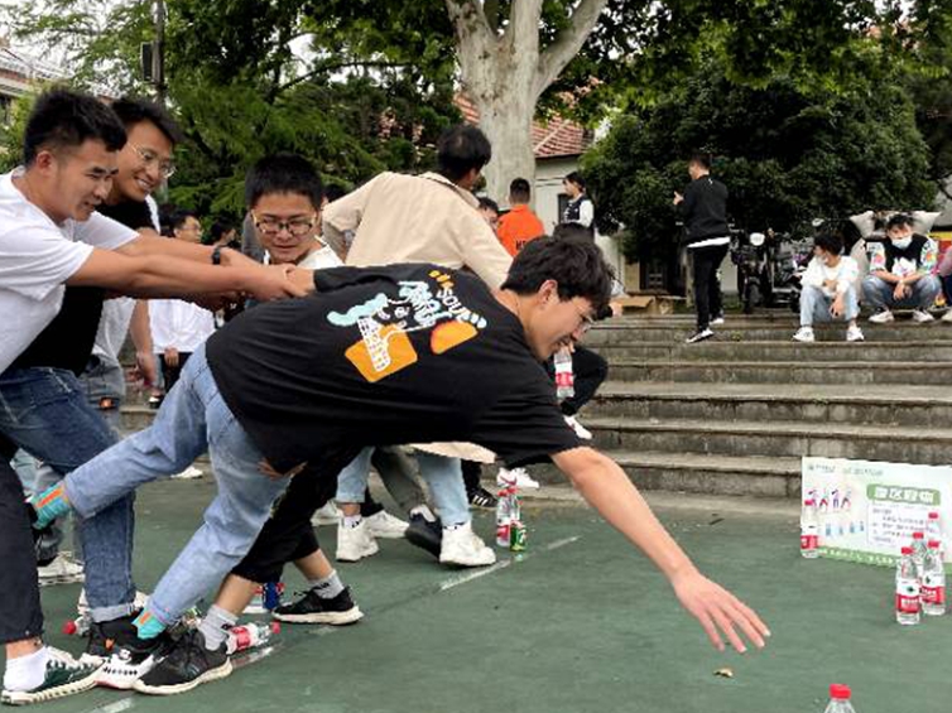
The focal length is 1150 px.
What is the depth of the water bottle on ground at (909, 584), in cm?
463.3
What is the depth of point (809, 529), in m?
5.89
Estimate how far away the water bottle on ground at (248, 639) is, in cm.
430.1
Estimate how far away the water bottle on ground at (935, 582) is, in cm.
485.5
